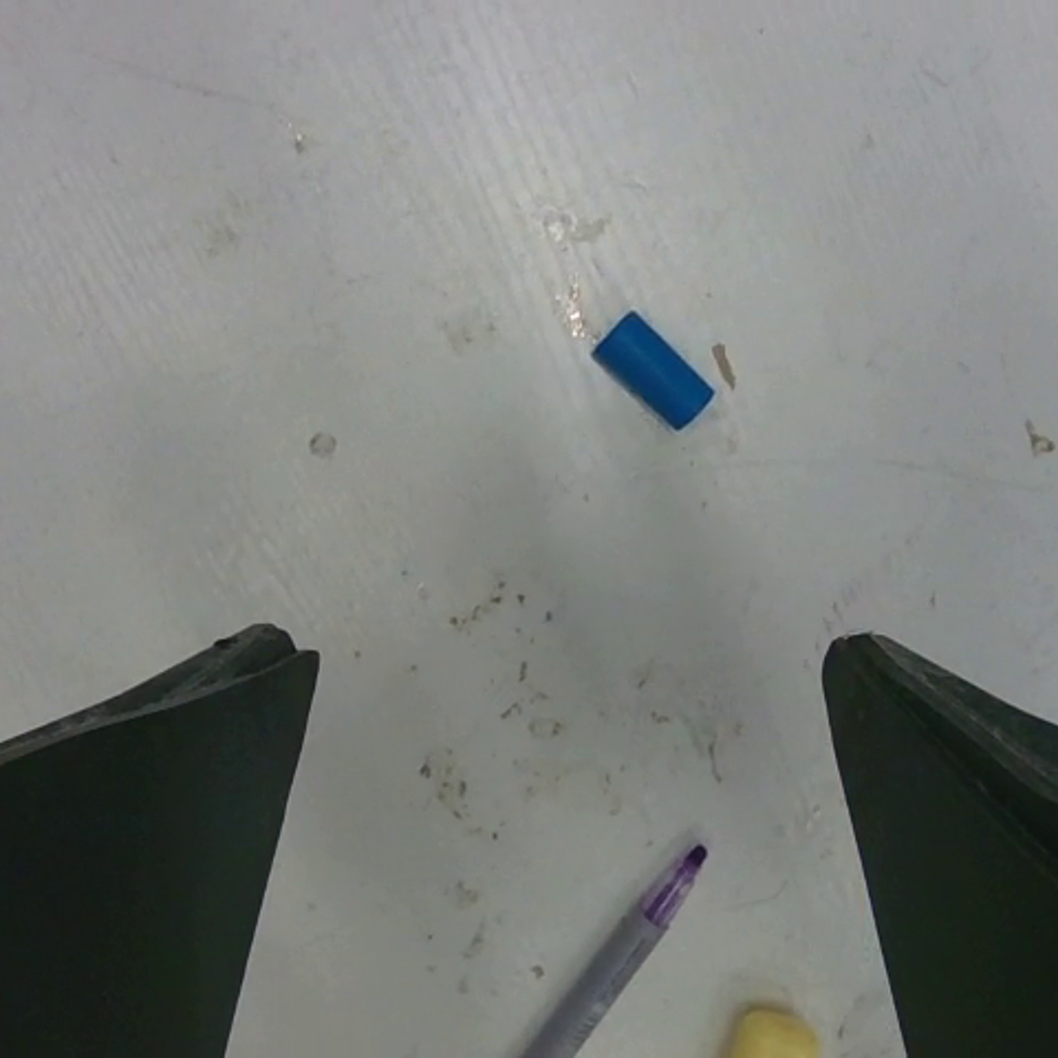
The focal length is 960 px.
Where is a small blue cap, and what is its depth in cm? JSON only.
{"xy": [633, 351], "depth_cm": 24.7}
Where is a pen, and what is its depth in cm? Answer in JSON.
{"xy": [627, 948], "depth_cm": 27.7}
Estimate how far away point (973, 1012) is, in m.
0.096
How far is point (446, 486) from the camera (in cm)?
26.0
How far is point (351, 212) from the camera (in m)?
0.247
